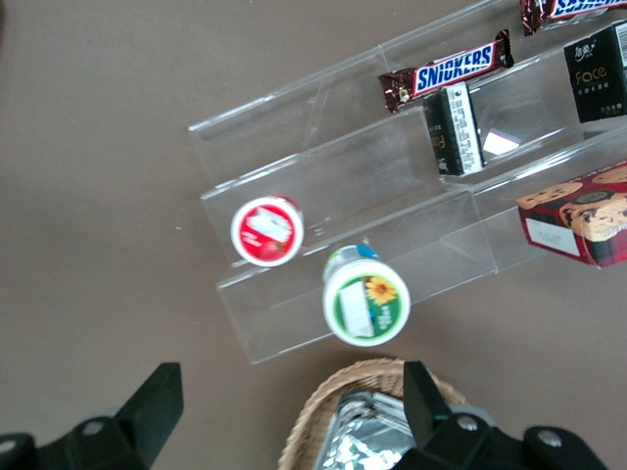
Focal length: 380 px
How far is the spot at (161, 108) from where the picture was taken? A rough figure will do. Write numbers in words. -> Forty-four centimetres.
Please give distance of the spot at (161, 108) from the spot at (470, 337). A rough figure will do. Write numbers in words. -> Forty-eight centimetres.
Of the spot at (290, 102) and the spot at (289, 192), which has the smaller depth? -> The spot at (289, 192).
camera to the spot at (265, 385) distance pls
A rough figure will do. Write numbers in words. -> Fifty centimetres.
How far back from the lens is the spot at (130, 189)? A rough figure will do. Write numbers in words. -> Forty-six centimetres.
